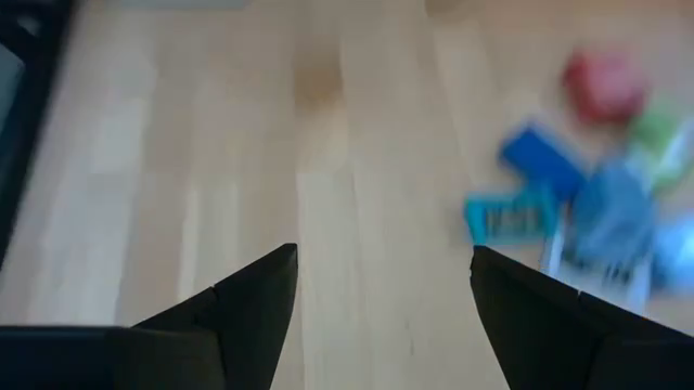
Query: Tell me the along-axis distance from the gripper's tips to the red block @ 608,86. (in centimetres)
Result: 19.6
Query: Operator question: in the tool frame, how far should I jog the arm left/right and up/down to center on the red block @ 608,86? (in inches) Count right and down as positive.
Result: [+7.7, -1.8]
